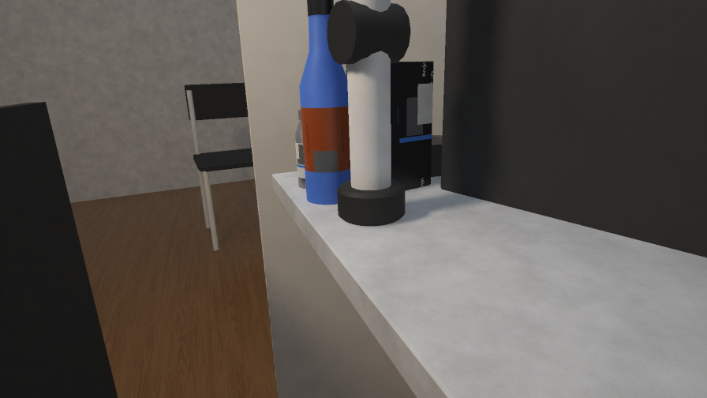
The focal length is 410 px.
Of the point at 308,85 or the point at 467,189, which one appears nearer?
the point at 308,85

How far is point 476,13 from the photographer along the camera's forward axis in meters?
0.452

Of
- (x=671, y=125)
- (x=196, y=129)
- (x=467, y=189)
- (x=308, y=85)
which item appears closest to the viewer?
(x=671, y=125)

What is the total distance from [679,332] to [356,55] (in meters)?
0.314

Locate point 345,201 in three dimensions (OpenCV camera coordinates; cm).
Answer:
(-0.9, 0.3, 42.2)

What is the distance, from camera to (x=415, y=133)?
53.0 centimetres

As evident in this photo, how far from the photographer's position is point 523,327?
0.248 meters

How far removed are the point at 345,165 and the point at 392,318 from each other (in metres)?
0.259

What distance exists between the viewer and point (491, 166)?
0.475 meters

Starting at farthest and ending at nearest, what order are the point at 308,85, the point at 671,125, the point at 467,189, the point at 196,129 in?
the point at 196,129 → the point at 467,189 → the point at 308,85 → the point at 671,125

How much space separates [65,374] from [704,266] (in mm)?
657

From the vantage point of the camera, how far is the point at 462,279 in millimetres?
307

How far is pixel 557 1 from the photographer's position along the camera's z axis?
381 mm

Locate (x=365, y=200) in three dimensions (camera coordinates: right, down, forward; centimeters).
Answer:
(1.2, 0.2, 40.9)

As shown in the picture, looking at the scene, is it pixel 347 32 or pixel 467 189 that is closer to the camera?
pixel 347 32

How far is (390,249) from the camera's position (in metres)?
0.365

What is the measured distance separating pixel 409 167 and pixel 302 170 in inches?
5.76

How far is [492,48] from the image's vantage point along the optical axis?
444 millimetres

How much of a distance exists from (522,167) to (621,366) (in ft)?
0.866

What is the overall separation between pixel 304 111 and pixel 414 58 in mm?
472

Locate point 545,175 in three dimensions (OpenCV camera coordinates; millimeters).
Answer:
(200, -24, 424)

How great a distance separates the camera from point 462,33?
1.544ft
